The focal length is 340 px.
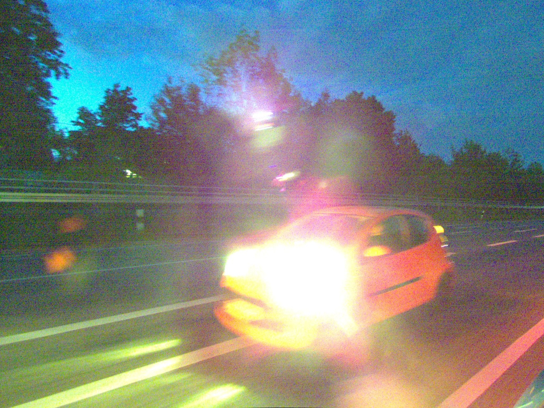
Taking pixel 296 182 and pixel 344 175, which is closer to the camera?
pixel 296 182

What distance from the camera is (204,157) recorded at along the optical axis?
22.1 metres

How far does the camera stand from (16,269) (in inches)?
301

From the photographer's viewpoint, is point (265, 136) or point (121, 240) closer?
point (121, 240)

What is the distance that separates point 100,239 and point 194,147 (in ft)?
28.1

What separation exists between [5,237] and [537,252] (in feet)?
53.9

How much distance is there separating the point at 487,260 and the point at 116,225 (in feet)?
40.0

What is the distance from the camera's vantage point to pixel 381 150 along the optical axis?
88.8 feet

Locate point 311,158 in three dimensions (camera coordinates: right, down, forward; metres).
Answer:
(2.86, -3.15, 24.18)

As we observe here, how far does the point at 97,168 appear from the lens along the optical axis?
1593 centimetres

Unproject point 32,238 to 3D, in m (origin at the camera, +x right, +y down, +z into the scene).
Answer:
(-7.34, 1.02, 10.67)

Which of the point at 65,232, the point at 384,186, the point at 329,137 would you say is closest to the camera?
the point at 65,232

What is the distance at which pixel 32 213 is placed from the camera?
1161 cm

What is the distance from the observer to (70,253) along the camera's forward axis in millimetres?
9952

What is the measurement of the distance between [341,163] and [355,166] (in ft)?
5.37

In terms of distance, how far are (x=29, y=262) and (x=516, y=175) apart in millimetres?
70742

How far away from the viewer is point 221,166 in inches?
803

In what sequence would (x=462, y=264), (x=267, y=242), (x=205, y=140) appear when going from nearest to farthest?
1. (x=267, y=242)
2. (x=462, y=264)
3. (x=205, y=140)

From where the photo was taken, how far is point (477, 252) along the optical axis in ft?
34.5

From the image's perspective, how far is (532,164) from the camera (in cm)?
6612

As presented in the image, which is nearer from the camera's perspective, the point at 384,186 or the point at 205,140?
the point at 205,140

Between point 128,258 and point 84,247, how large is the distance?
2853 mm

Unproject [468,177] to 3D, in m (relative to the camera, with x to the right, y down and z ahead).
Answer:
(24.37, -3.18, 40.95)
